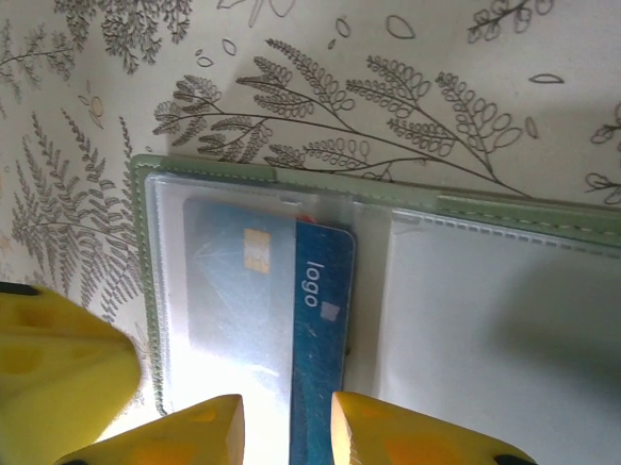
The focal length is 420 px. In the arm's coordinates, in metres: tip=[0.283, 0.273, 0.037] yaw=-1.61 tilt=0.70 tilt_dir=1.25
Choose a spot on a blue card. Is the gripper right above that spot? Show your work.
Blue card: pixel (326, 249)
Where the gripper would land: (338, 373)
Offset right in the picture: about -0.004 m
Offset up in the picture: about 0.034 m
Picture right, in the arm's axes = (cos(yaw), sin(yaw)) = (cos(-1.61), sin(-1.61)) = (-0.039, -0.999)
Picture up, in the arm's axes = (-sin(yaw), cos(yaw)) = (0.999, -0.039)
Move = offset right * picture right + offset up * picture up = -0.004 * (-0.039, -0.999) + 0.034 * (0.999, -0.039) = (0.034, 0.003) m
Target = tip + move = (0.283, 0.273) + (0.034, 0.003) = (0.317, 0.276) m
Length of the move = sqrt(0.034^2 + 0.003^2) = 0.034 m
Lined up (within 0.02 m)? 0.034 >= 0.02, so no
